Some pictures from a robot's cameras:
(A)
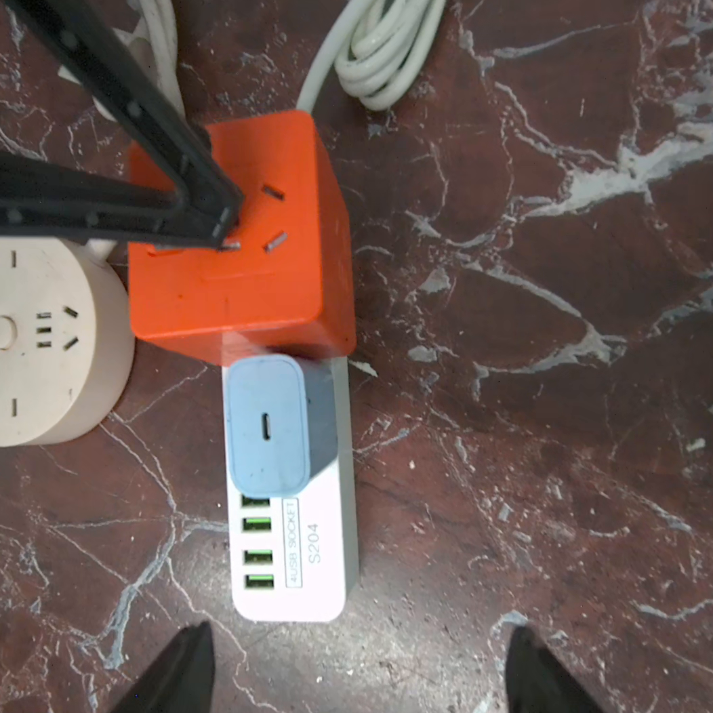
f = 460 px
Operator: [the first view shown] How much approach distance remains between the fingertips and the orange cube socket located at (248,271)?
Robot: 2.7 in.
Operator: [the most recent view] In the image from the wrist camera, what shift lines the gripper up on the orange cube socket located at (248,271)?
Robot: Left 1.2 in and up 2.3 in.
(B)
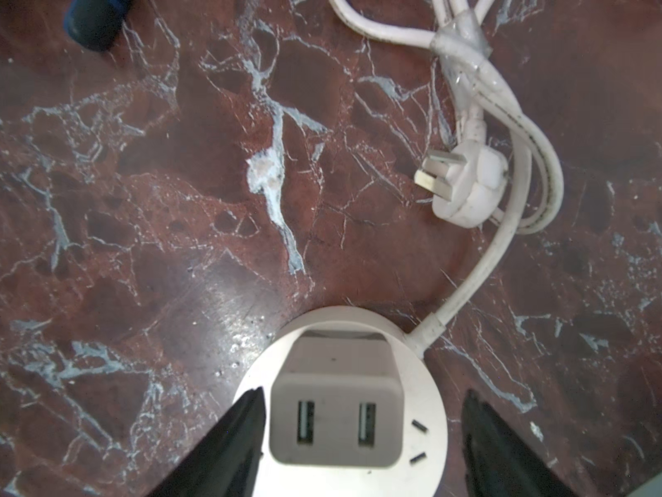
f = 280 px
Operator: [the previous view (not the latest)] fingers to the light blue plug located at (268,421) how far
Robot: 2.9 in.
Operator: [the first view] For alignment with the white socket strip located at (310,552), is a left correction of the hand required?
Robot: Yes.
